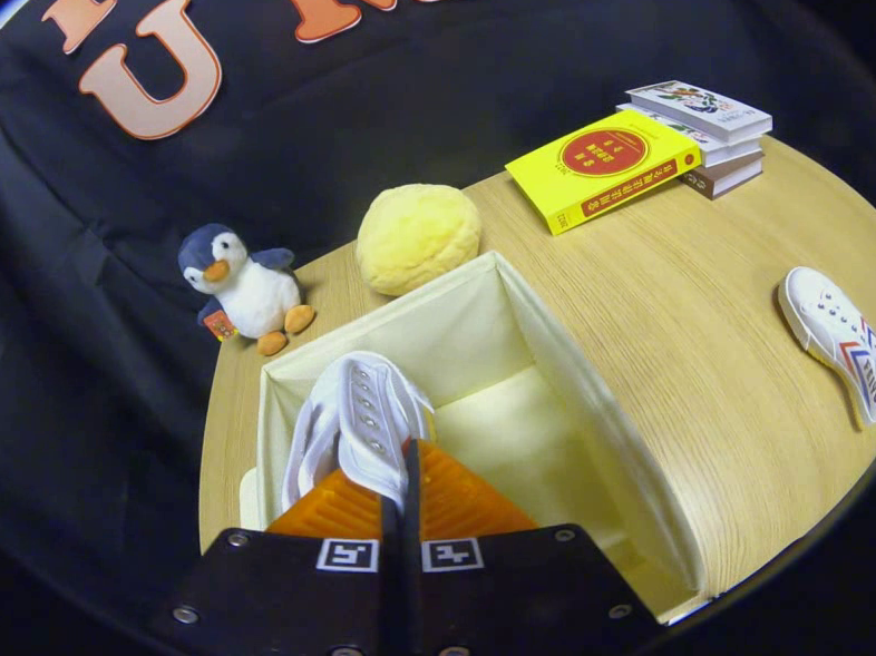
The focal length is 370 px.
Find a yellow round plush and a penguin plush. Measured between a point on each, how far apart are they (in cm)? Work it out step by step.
Yellow round plush: pixel (418, 237), depth ≈ 39.6 cm
Penguin plush: pixel (243, 287), depth ≈ 48.8 cm
Difference across the image ≈ 25.1 cm
Depth difference = 48.8 − 39.6 = 9.2 cm
Total distance = √(difference across the image² + depth difference²) = √(25.1² + 9.2²) = 26.7 cm
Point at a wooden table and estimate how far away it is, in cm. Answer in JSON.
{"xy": [711, 324], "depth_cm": 25.1}
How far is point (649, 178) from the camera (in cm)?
36.7
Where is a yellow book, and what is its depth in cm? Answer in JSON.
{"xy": [602, 168], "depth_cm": 40.3}
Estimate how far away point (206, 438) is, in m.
0.45
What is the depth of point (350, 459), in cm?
11.5
